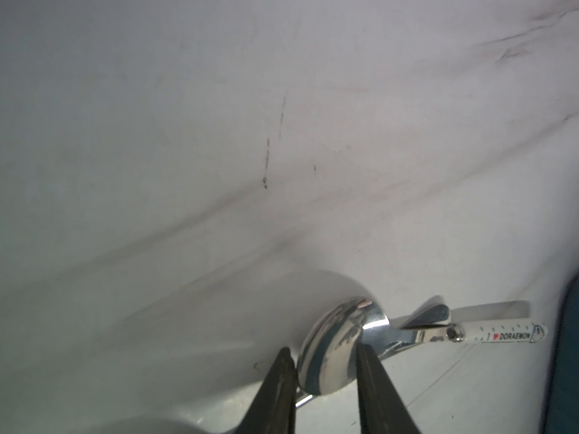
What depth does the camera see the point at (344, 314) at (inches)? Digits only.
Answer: 3.9
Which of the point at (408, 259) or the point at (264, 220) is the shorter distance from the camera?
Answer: point at (264, 220)
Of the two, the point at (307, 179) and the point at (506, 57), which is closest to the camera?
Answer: point at (307, 179)
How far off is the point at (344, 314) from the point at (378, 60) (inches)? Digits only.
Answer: 3.8
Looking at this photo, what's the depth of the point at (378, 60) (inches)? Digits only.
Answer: 3.6
